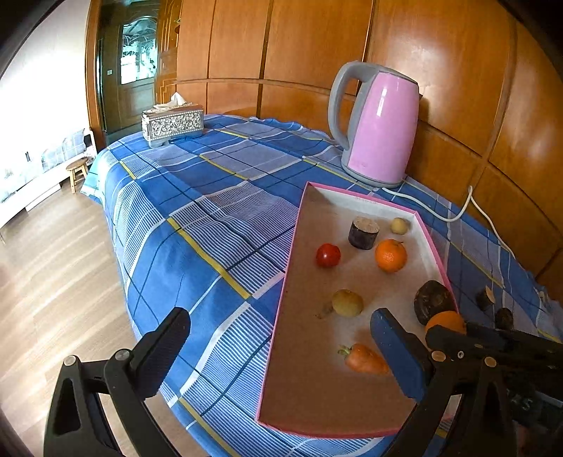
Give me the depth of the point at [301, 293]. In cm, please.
20
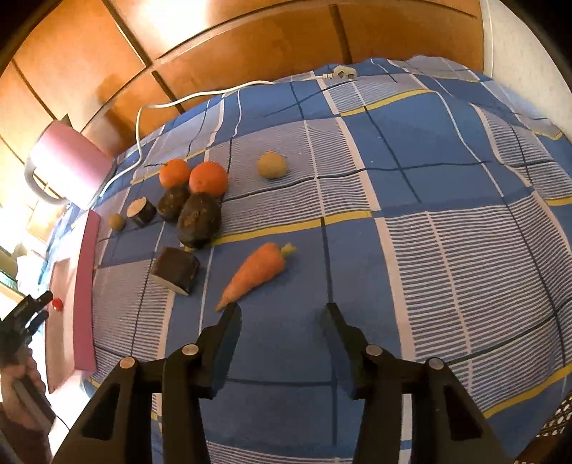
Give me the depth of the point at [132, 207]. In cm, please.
22
